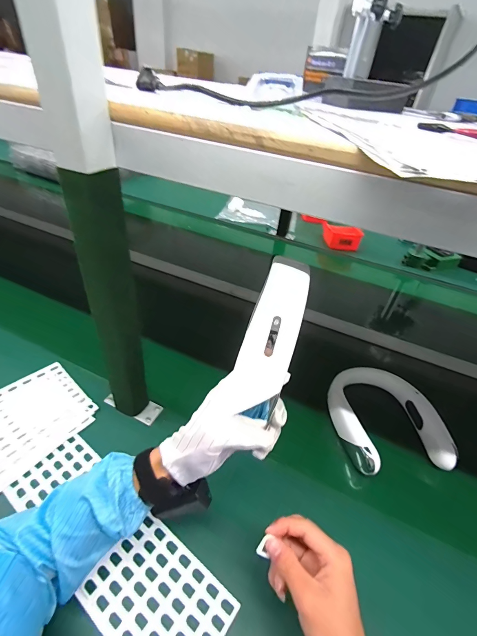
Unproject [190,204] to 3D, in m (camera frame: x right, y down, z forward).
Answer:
(-0.224, -0.529, 1.406)

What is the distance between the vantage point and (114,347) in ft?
1.44

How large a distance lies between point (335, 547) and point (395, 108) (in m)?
0.84

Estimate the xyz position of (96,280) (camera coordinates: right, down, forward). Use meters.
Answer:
(-0.175, -0.046, 0.373)

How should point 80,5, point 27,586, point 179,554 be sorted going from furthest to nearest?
point 179,554
point 27,586
point 80,5

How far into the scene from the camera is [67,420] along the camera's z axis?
19.59 inches

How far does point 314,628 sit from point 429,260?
3.642 feet

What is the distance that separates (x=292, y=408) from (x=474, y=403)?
79.8cm

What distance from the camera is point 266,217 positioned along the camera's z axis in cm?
131.8

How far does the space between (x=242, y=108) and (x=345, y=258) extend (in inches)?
35.19

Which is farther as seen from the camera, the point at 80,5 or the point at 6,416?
the point at 6,416

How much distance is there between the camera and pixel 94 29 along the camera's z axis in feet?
0.79

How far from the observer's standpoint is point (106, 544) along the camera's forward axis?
335 millimetres

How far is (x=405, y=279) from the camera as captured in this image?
3.771ft

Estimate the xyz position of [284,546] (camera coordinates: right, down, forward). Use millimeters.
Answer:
(45, 223, 295)

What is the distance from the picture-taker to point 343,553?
11.37 inches

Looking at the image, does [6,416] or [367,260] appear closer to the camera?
[6,416]

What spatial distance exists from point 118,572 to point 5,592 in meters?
0.15

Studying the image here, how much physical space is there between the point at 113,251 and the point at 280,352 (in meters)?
0.23

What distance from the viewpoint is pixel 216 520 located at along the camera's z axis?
565mm

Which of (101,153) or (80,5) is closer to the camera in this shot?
(80,5)

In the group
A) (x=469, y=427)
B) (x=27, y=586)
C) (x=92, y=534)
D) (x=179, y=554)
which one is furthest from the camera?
(x=469, y=427)

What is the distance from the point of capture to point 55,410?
1.651 feet
